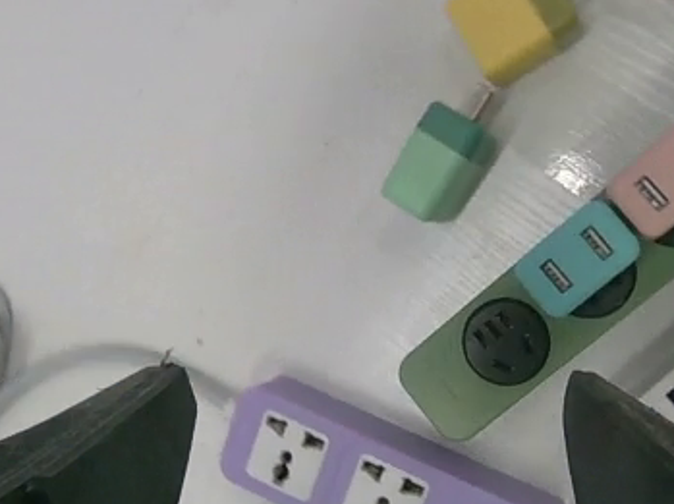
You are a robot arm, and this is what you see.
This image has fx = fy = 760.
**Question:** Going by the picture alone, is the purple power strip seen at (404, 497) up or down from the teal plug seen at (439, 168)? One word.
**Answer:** Down.

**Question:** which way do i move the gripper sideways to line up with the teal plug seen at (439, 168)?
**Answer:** Right.

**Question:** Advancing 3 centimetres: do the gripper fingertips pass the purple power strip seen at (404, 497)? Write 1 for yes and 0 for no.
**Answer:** 0

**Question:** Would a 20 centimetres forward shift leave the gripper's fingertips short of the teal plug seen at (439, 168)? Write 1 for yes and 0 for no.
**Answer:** 0

